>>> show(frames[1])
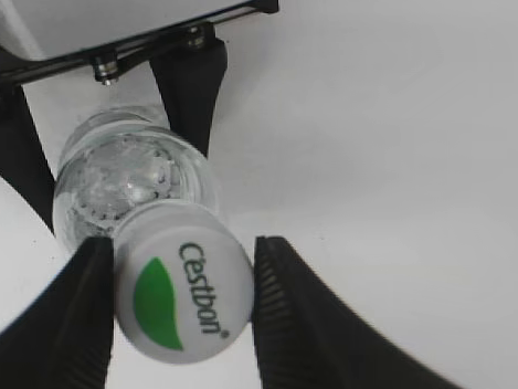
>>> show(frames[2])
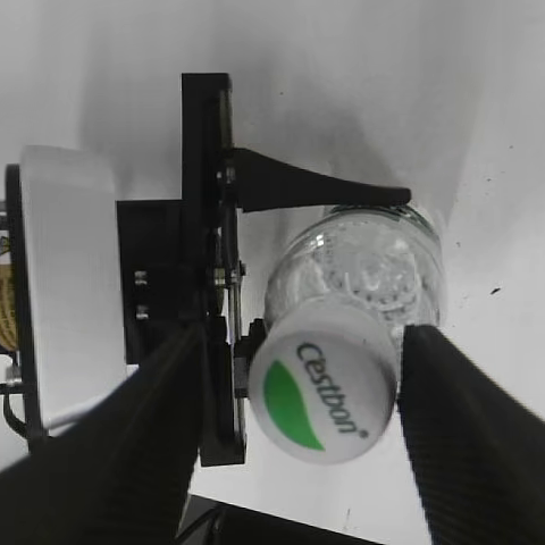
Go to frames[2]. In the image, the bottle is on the right.
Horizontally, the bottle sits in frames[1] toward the left.
